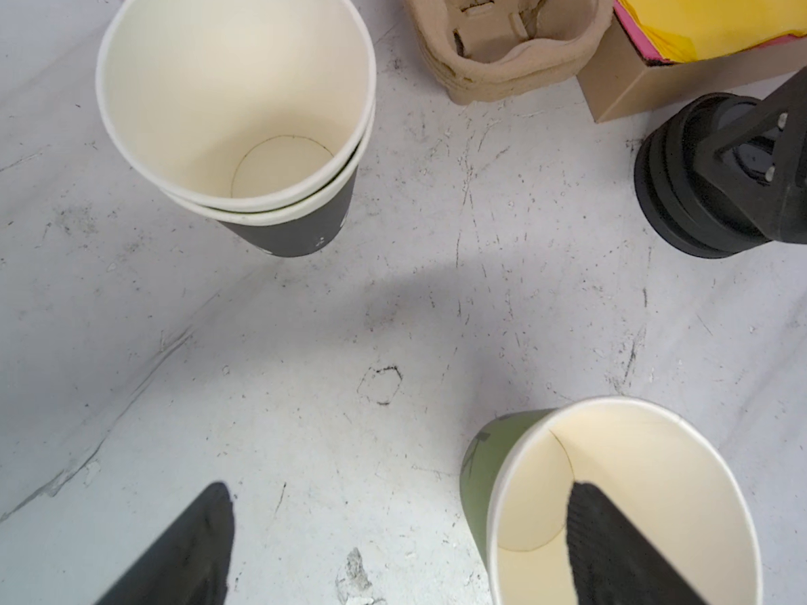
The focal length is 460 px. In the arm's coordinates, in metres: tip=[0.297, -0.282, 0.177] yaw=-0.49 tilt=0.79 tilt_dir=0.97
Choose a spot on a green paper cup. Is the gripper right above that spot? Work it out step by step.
Green paper cup: pixel (660, 487)
Where the gripper would land: (378, 448)
Offset right in the picture: about 0.109 m
Offset up in the picture: about -0.010 m
Picture right, in the arm's axes = (cos(yaw), sin(yaw)) = (cos(-0.49), sin(-0.49)) = (0.882, -0.471)
Picture up, in the arm's axes = (-sin(yaw), cos(yaw)) = (0.471, 0.882)
Move = offset right * picture right + offset up * picture up = 0.109 * (0.882, -0.471) + (-0.010) * (0.471, 0.882) = (0.091, -0.060) m
New position = tip + move = (0.297, -0.282) + (0.091, -0.060) = (0.388, -0.342) m
Distance to move = sqrt(0.091^2 + (-0.060)^2) = 0.109 m
Lined up (within 0.02 m)? 0.109 >= 0.02, so no
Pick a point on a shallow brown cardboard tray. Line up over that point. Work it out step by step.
Shallow brown cardboard tray: pixel (629, 86)
Where the gripper would land: (378, 448)
Offset right in the picture: about 0.141 m
Offset up in the picture: about 0.184 m
Picture right, in the arm's axes = (cos(yaw), sin(yaw)) = (cos(-0.49), sin(-0.49)) = (0.882, -0.471)
Picture up, in the arm's axes = (-sin(yaw), cos(yaw)) = (0.471, 0.882)
Move = offset right * picture right + offset up * picture up = 0.141 * (0.882, -0.471) + 0.184 * (0.471, 0.882) = (0.211, 0.096) m
New position = tip + move = (0.297, -0.282) + (0.211, 0.096) = (0.508, -0.186) m
Distance to move = sqrt(0.211^2 + 0.096^2) = 0.232 m
Lined up before the move (within 0.02 m)? 0.232 >= 0.02, so no
